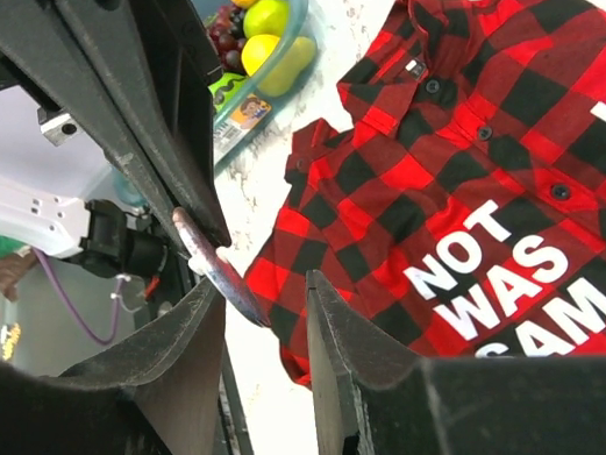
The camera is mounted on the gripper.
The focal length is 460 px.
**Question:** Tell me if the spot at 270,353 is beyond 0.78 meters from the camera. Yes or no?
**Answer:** No.

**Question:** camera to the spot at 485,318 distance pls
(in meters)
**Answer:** About 0.370 meters.

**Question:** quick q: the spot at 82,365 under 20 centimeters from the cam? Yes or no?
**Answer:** Yes.

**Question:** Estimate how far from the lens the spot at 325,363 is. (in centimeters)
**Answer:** About 8.4 centimeters.

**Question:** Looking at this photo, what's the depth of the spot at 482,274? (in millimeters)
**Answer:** About 382 millimeters.

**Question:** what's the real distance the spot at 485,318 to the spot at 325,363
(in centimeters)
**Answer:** About 32.2 centimeters.

